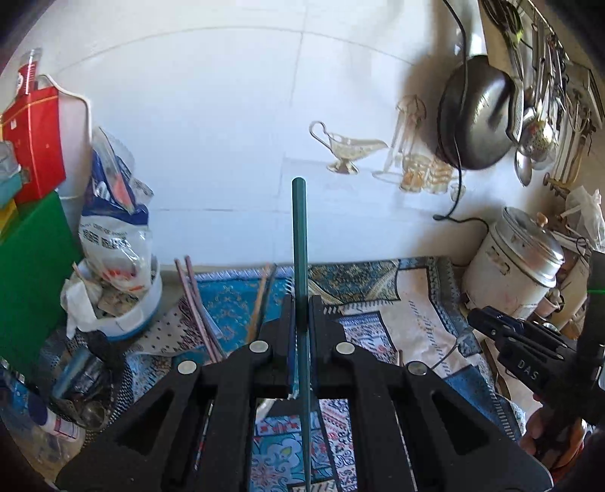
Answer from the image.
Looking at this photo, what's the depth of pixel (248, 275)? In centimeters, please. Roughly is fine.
43 cm
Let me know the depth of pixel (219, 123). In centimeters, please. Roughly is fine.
28 cm
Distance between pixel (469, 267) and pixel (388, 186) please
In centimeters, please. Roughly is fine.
37 cm
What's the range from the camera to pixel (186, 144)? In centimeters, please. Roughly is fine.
29 cm
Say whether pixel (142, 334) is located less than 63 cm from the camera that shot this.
yes
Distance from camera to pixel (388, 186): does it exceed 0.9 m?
no
